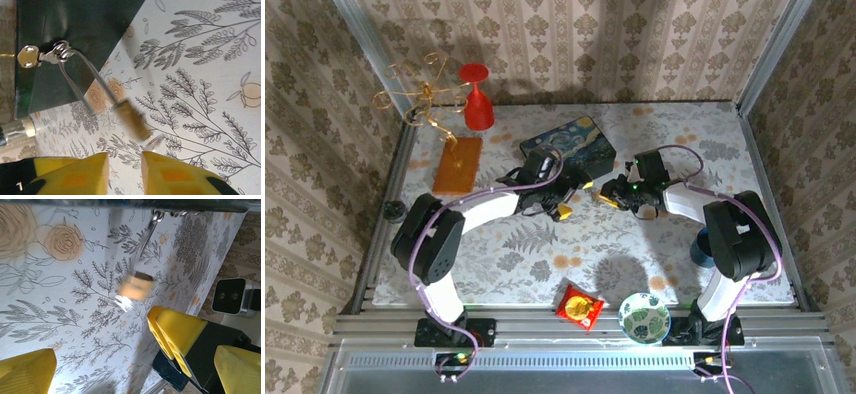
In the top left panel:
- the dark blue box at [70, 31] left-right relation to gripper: Left
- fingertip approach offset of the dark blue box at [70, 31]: 6 centimeters
